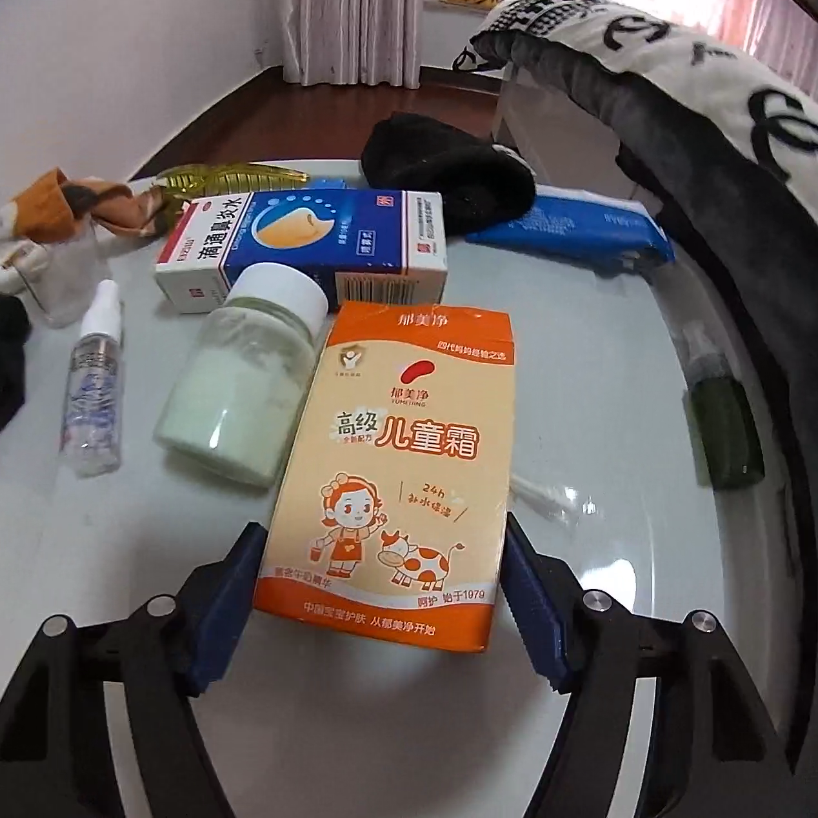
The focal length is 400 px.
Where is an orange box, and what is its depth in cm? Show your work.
Position in the image: (397, 470)
Edge pixels: (292, 450), (509, 488)
Apparent size = √((509 − 292)² + (488 − 450)²) = 220 px
Actual size ≈ 6.4 cm
Distance = focal length × actual size / apparent size = 400 × 6.4 / 220 = 11.6 cm
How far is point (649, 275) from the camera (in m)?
0.177
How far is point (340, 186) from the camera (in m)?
0.178
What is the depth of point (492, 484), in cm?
10.7
